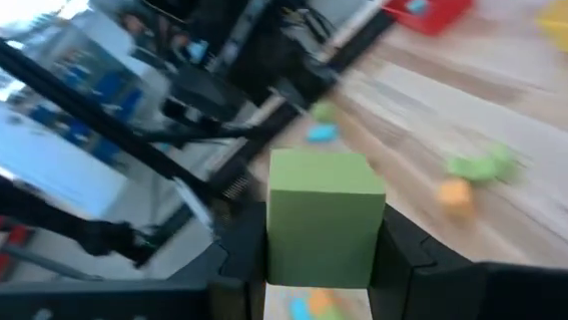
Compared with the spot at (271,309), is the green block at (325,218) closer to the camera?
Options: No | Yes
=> Yes
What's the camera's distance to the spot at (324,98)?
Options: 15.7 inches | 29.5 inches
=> 29.5 inches
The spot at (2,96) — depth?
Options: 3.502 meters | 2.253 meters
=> 3.502 meters
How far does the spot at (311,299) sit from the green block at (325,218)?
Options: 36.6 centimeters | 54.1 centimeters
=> 36.6 centimeters
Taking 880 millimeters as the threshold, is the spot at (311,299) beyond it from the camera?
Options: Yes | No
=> No
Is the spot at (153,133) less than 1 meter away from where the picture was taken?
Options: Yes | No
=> Yes
